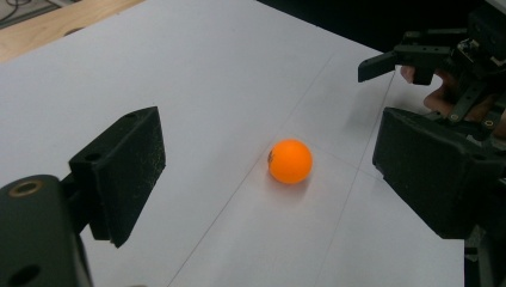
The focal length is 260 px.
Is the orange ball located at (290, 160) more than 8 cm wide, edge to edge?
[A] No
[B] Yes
[A] No
